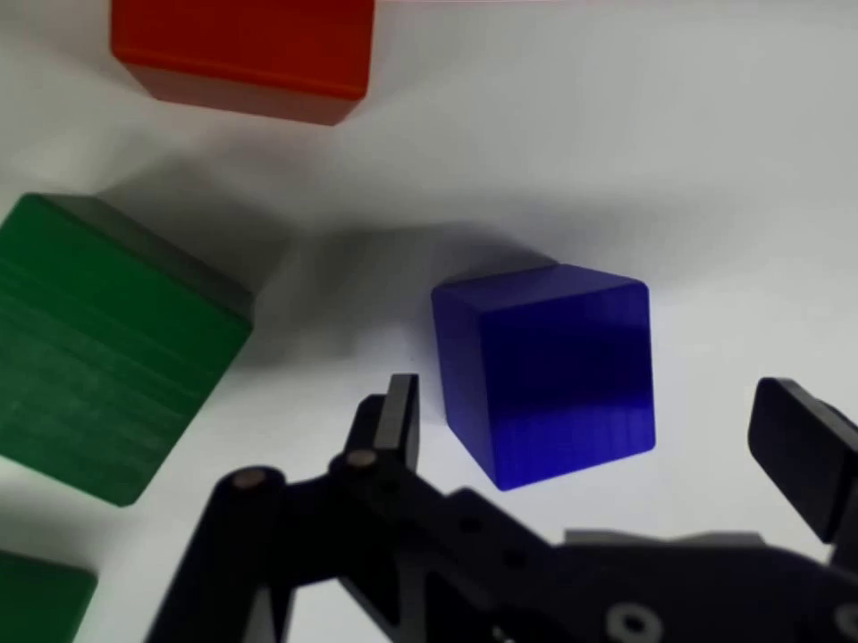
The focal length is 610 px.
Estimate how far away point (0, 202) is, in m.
0.157
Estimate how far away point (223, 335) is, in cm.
13.3
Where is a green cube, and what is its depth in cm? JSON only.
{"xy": [74, 347], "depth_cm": 12.4}
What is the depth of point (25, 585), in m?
0.164
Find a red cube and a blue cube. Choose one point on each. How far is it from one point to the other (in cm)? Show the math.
Red cube: at (248, 45), depth ≈ 12.4 cm
Blue cube: at (565, 384), depth ≈ 16.1 cm
Offset in the image plane ≈ 10.1 cm
Depth offset = 16.1 - 12.4 = 3.7 cm
Distance = √(offset in the image plane² + depth offset²) = √(10.1² + 3.7²) = 10.8 cm
